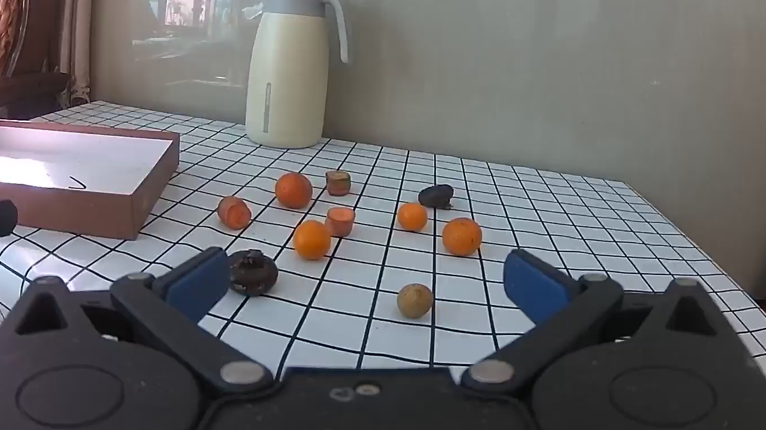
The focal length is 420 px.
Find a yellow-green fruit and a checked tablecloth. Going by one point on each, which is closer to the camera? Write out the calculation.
Yellow-green fruit: at (415, 300), depth ≈ 29.0 cm
Checked tablecloth: at (549, 198), depth ≈ 58.9 cm
Depths: 29.0 < 58.9
Closer: yellow-green fruit
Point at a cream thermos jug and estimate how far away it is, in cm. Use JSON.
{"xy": [292, 65], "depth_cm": 63.5}
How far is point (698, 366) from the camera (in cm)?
4.6
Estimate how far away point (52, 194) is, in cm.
31.1
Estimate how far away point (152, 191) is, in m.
0.402
